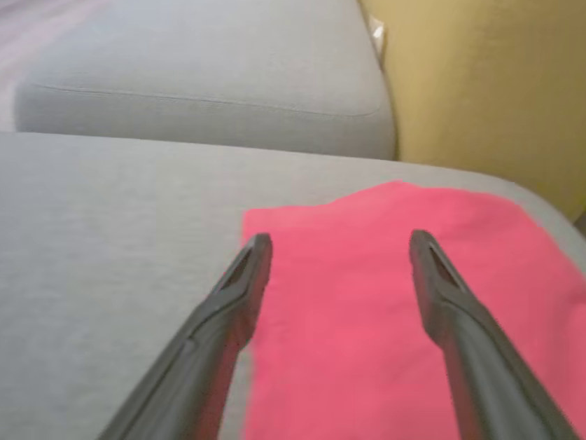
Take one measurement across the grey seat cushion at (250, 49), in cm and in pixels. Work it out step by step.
Physical size ≈ 49.8 cm
Edge pixels: (66, 36), (375, 59)
Size in the image = √((375 - 66)² + (59 - 36)²) = 310 px
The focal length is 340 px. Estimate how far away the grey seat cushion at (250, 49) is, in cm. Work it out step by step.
Distance from the camera = focal length · physical size / size in the image = 340 · 49.8 / 310 = 54.6 cm
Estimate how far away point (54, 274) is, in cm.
19.6
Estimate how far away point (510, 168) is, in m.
0.46
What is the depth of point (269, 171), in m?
0.31
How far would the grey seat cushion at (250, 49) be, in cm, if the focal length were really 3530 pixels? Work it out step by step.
Distance from the camera = focal length · physical size / size in the image = 3530 · 49.8 / 310 = 567.1 cm
